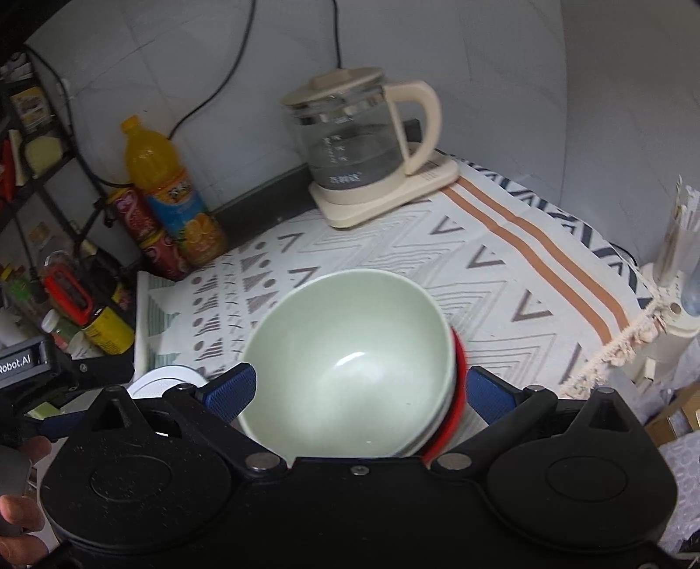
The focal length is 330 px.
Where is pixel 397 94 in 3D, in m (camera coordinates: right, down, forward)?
(0.050, -0.257, 0.375)

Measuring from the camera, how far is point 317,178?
0.47 meters

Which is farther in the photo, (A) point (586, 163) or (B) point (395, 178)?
(A) point (586, 163)

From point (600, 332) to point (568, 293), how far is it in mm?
58

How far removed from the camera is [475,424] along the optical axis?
0.24 metres

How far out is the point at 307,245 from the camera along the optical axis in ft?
1.54

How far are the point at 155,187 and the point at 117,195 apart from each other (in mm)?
83

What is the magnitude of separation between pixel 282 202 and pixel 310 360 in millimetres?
370

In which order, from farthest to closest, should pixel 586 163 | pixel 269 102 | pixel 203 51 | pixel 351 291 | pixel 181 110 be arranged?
pixel 586 163, pixel 269 102, pixel 181 110, pixel 203 51, pixel 351 291

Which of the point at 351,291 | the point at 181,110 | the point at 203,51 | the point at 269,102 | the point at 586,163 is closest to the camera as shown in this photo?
the point at 351,291

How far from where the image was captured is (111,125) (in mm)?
369

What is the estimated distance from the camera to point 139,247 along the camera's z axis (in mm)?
473

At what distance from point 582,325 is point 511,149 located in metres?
0.66

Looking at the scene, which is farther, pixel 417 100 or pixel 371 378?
pixel 417 100

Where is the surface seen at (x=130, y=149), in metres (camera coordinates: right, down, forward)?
(-0.340, -0.206, 0.362)

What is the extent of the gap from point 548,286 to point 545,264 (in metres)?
0.03

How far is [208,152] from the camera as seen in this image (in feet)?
1.60

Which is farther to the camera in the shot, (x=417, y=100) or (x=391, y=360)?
(x=417, y=100)

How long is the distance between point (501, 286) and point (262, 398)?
0.26m

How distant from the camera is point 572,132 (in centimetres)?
76.7

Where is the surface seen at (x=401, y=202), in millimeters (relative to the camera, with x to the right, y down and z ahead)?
(62, -124, 461)

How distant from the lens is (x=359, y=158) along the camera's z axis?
0.41 meters

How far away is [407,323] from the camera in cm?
24.2
